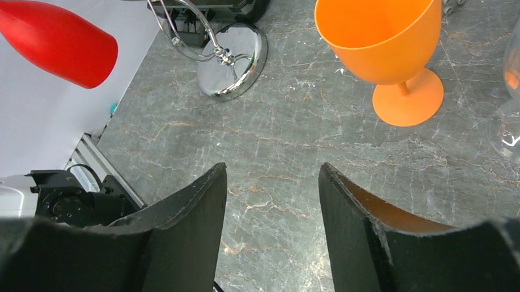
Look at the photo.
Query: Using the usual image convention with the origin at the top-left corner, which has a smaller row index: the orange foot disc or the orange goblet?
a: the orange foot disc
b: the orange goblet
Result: b: the orange goblet
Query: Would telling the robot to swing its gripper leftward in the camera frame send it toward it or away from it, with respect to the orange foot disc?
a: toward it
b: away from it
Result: b: away from it
